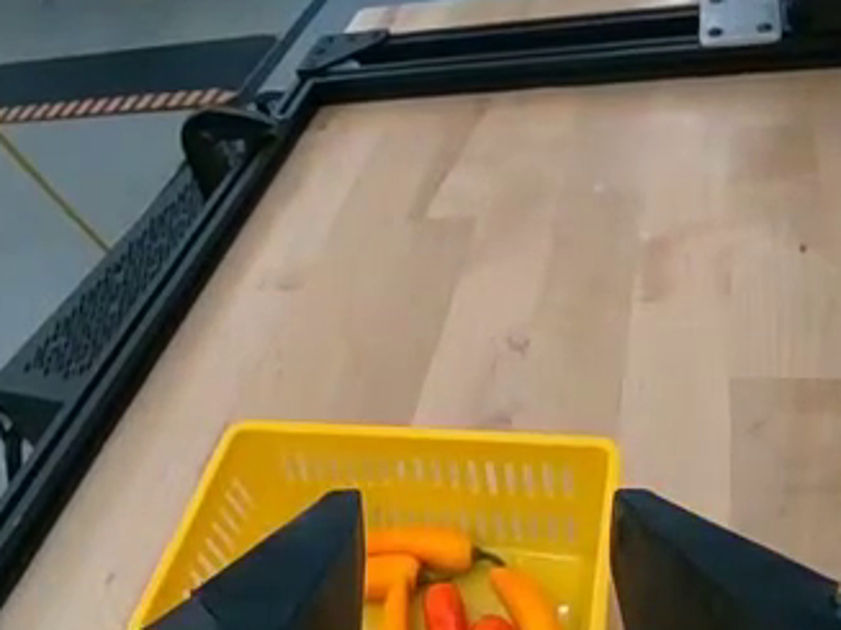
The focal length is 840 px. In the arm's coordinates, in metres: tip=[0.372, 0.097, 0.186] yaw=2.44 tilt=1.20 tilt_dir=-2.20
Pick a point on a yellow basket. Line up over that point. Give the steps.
Yellow basket: at (261, 469)
Spot straight below the gripper: below the image
Offset right in the image ≈ -0.102 m
Offset up in the image ≈ 0.160 m
Image right, in the arm's axes = (cos(yaw), sin(yaw)) = (cos(2.44), sin(2.44)) = (-0.764, 0.645)
Image up, in the arm's axes = (-sin(yaw), cos(yaw)) = (-0.645, -0.764)
Move = offset right × image right + offset up × image up = -0.102 × (-0.764, 0.645) + 0.160 × (-0.645, -0.764) = (-0.025, -0.188) m
Goal = tip + move = (0.372, 0.097) + (-0.025, -0.188) = (0.347, -0.091) m
Distance to move = √((-0.025)² + (-0.188)²) = 0.190 m
Lined up before moving (within 0.02 m)? 0.190 ≥ 0.02, so no
